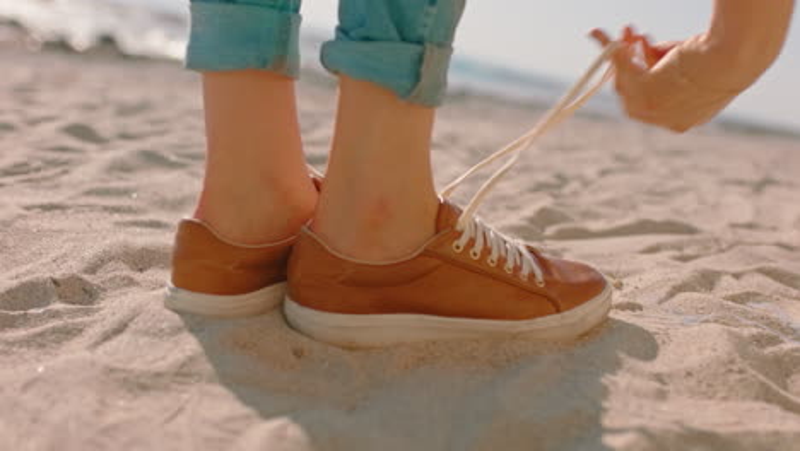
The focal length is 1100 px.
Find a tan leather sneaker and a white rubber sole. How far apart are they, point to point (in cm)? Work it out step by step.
Tan leather sneaker: pixel (452, 272), depth ≈ 91.6 cm
White rubber sole: pixel (438, 325), depth ≈ 91.7 cm
Gap in the image plane ≈ 4.6 cm
Depth gap = 91.7 − 91.6 = 0.1 cm
Total distance = √(gap in the image plane² + depth gap²) = √(4.6² + 0.1²) = 4.6 cm
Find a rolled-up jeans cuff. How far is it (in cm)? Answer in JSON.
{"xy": [394, 67], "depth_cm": 83.2}
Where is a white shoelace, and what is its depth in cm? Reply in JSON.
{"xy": [515, 149], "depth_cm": 96.8}
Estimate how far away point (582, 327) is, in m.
0.950
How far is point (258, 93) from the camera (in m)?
0.911
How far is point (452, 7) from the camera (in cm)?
83.5
